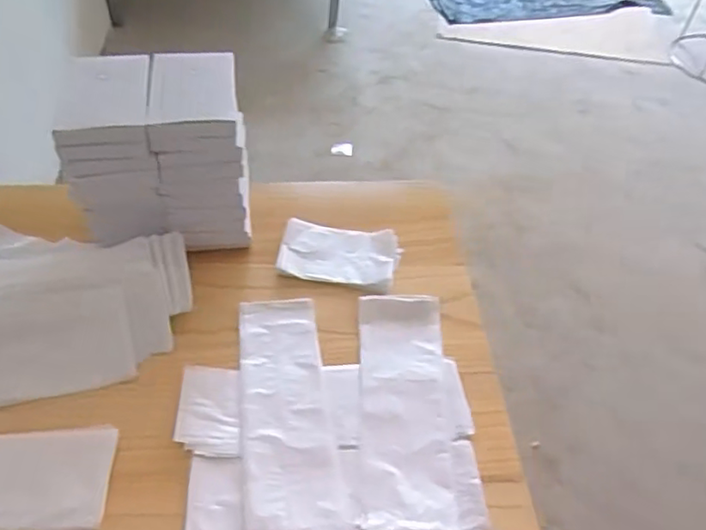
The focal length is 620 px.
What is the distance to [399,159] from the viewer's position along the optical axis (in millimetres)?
1488

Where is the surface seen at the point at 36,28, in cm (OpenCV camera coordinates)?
(-68.4, -51.0, 130.7)

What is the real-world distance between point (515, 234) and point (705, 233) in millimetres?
500

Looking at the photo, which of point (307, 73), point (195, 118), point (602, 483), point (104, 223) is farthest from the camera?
point (307, 73)

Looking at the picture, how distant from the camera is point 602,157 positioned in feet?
4.844

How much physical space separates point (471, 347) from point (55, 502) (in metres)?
0.403

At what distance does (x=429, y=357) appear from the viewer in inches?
24.49

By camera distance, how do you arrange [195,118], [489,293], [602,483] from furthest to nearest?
[489,293]
[602,483]
[195,118]

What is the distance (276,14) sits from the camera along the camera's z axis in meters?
1.803

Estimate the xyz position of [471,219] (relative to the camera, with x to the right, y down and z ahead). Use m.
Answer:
(0.261, -0.101, 1.372)

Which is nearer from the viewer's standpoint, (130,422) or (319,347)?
(130,422)

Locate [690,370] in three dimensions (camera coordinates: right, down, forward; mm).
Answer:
(680, 213, 1272)

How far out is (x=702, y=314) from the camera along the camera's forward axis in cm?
130.6

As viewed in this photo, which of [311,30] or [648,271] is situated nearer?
[648,271]

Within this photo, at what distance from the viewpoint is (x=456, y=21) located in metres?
1.911

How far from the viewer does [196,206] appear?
0.639 m

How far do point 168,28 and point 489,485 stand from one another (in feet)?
5.286

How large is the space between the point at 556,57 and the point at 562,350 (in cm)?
96.7

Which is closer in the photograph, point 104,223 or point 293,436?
point 293,436

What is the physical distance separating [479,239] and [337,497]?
909mm

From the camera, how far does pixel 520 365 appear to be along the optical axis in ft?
3.979

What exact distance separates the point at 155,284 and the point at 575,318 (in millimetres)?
906

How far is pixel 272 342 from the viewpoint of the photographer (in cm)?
62.4
